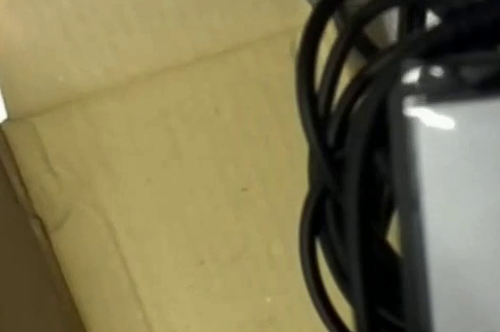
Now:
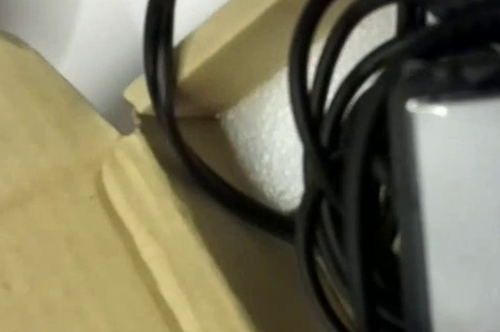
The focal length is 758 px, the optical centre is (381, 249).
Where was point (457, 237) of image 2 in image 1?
moved
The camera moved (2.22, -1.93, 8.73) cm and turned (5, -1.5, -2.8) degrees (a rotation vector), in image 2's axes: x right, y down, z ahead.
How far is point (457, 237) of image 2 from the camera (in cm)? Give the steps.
Match in image 1: it moved, so can't triangulate
Depth: about 10.1 cm
